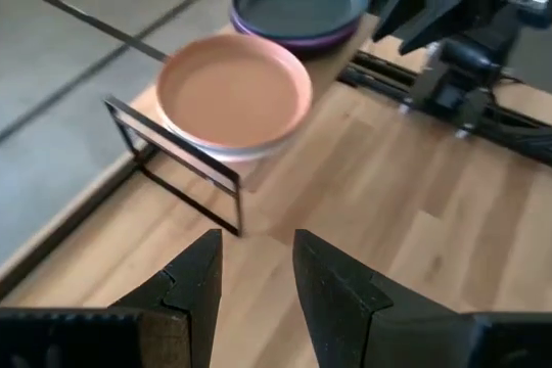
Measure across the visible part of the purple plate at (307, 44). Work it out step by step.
True span ≈ 16.6 cm
Edge pixels: (235, 29), (356, 29)
Apparent span = 356 − 235 = 121 px
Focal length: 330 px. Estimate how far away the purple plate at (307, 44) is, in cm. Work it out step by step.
Distance from the camera = focal length × true span / apparent span = 330 × 16.6 / 121 = 45.3 cm
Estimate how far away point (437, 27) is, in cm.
30.6
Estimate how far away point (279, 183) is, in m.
0.546
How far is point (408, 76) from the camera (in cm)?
64.6
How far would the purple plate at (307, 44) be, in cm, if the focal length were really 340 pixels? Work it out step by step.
Distance from the camera = focal length × true span / apparent span = 340 × 16.6 / 121 = 46.6 cm
